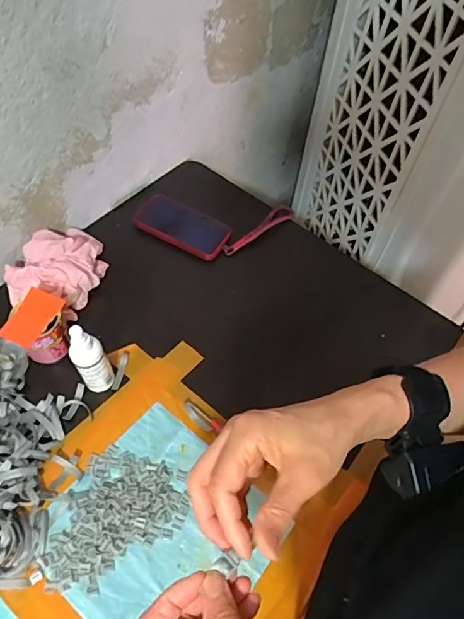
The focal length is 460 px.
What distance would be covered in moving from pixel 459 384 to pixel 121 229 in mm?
583

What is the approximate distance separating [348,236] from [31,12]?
2.316 ft

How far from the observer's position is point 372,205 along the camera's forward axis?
88.1cm

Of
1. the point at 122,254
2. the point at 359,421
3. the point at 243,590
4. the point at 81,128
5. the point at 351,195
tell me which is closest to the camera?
the point at 243,590

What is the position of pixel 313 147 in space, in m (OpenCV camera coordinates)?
(0.187, -0.373, 1.060)

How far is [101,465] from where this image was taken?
56.4 centimetres

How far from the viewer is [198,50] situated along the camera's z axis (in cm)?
75.8

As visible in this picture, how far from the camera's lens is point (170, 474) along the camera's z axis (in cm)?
56.1

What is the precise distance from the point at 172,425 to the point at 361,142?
61.4 centimetres

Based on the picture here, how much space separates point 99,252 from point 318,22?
2.382 ft

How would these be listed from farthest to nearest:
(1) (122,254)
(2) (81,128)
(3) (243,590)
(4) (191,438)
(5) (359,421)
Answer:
1. (1) (122,254)
2. (2) (81,128)
3. (4) (191,438)
4. (5) (359,421)
5. (3) (243,590)

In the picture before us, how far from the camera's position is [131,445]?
58.3 cm

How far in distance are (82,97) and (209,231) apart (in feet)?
0.920

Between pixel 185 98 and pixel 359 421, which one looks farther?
pixel 185 98

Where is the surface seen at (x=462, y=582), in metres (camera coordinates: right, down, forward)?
(0.139, 0.164, 0.277)

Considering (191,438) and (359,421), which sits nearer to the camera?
(359,421)

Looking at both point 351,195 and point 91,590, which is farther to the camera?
point 351,195

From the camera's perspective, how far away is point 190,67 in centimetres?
75.9

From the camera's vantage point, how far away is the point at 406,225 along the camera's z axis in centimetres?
83.0

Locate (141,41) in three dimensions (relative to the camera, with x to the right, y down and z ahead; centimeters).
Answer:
(-12.9, -38.2, 65.5)

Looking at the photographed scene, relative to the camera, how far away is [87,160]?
2.314 feet

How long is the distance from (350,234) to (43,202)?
2.046 ft

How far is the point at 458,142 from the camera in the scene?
27.76 inches
